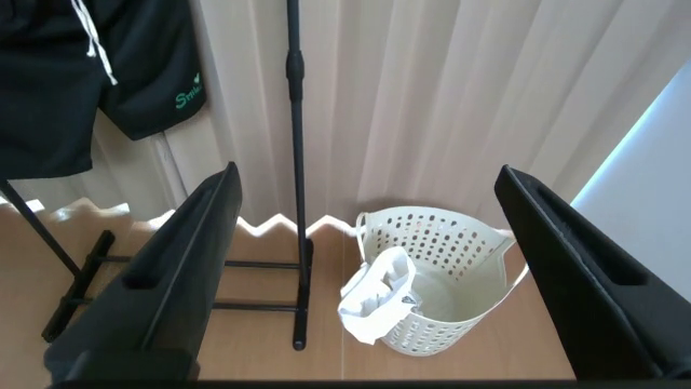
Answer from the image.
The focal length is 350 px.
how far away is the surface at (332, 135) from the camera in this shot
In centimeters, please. The depth is 107.9 cm.
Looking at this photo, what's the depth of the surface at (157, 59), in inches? Approximately 29.2 in.
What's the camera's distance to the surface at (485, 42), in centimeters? It's roughly 87.7 cm from the lens.
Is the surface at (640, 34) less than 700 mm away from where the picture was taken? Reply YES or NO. NO
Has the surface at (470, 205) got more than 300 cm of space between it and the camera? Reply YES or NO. NO
